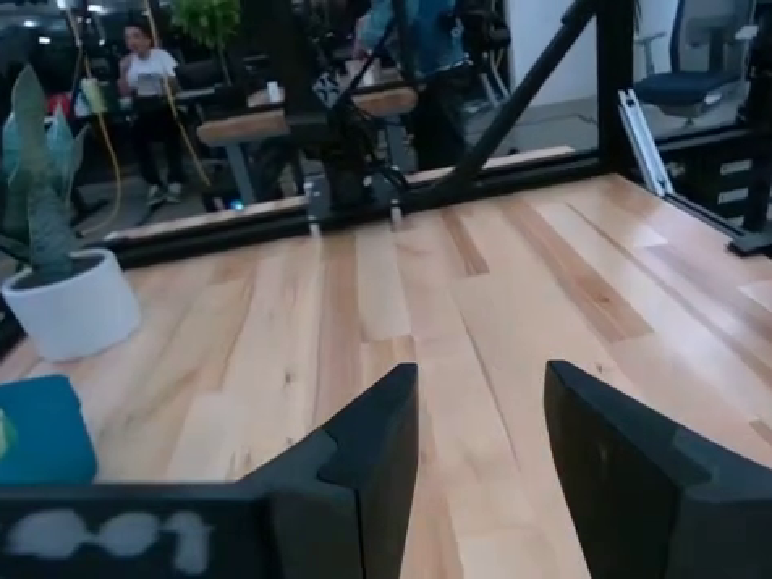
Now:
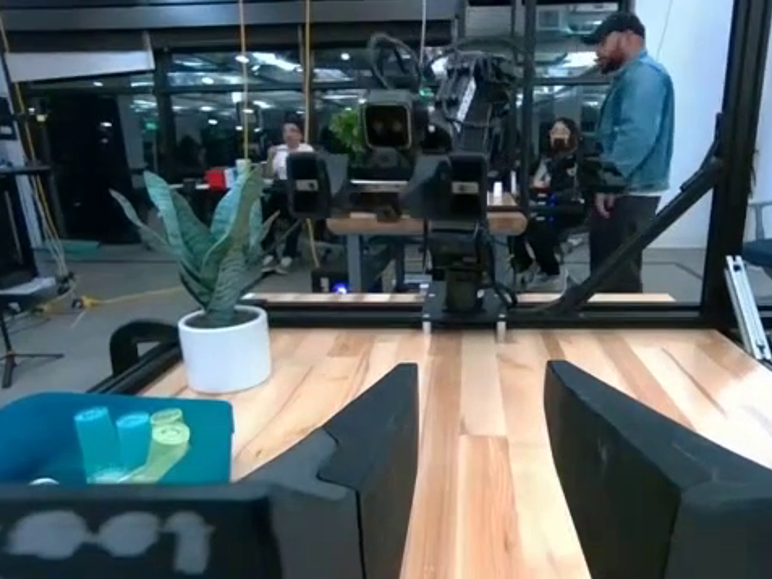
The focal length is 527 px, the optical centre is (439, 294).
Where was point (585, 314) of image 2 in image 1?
[482, 182]
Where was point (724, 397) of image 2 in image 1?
[631, 241]
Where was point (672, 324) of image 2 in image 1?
[572, 175]
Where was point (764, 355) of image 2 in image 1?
[666, 190]
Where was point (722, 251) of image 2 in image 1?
[613, 87]
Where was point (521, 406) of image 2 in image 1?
[426, 300]
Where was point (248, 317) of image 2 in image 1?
[90, 264]
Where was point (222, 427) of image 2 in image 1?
[63, 405]
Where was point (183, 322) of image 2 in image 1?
[8, 287]
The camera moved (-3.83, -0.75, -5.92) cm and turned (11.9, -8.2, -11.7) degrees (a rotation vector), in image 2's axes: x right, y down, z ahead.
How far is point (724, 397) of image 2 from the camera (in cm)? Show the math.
Match in image 1: (631, 241)
Lens distortion: small
With the camera's turn undone = (631, 241) rotated by (-11.9, 8.2, 11.7) degrees = (720, 402)
Parallax in y = 402 − 397 = 5 px, too small to triangulate
Depth ≈ 54.4 cm
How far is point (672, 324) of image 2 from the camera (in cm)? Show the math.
Match in image 1: (572, 175)
Lens distortion: small
With the camera's turn undone = (572, 175) rotated by (-11.9, 8.2, 11.7) degrees = (663, 321)
Parallax in x = 663 − 672 = -9 px, too small to triangulate
Depth ≈ 75.0 cm
